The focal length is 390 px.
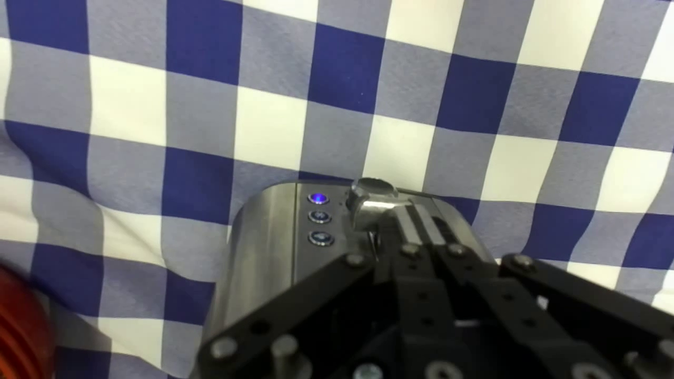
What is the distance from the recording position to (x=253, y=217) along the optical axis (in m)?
0.20

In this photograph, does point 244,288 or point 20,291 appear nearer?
point 244,288

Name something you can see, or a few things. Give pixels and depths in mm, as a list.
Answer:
- dial (373, 186): 194 mm
- blue-lit button (318, 198): 201 mm

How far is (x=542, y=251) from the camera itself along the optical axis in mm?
274

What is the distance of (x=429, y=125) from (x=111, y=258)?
21.9 cm

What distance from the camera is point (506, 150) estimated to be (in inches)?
9.69

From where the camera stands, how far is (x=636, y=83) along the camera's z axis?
0.780 feet

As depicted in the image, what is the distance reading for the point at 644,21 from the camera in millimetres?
225

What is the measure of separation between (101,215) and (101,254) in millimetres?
28

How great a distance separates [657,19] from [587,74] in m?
0.05

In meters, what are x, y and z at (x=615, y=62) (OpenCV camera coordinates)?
(0.167, -0.077, 0.232)

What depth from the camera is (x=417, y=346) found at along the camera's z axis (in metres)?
0.08

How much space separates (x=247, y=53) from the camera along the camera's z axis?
215 millimetres

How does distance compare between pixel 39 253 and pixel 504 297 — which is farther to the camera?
pixel 39 253

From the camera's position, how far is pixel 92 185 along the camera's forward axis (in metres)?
0.23

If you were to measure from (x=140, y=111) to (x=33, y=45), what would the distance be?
0.06 m

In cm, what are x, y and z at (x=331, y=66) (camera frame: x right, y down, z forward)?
(-0.4, -7.1, 22.0)
